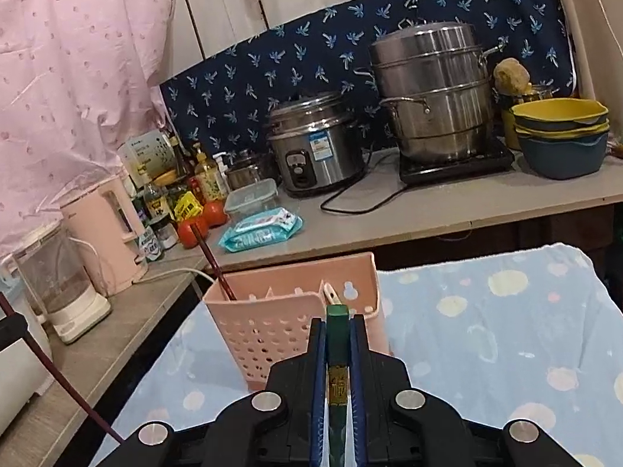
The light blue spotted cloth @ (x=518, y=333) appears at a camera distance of 39.6 centimeters.
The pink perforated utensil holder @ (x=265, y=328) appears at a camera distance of 36.8 centimeters.
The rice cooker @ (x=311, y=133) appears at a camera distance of 91.8 centimeters.
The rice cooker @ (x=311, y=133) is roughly 24.1 centimeters across.
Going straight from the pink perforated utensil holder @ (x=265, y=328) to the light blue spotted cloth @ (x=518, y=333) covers 29.6 centimeters.
